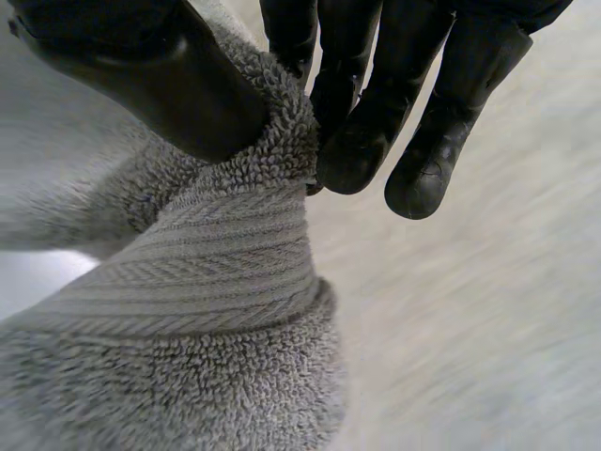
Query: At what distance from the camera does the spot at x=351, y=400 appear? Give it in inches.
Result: 23.5 inches.
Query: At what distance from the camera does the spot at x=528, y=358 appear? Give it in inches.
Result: 21.9 inches.
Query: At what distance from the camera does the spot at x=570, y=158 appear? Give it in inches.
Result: 21.3 inches.
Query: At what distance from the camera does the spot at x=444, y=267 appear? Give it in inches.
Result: 22.5 inches.
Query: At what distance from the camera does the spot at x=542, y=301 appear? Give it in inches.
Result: 21.7 inches.
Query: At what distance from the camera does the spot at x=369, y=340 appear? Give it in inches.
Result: 23.2 inches.
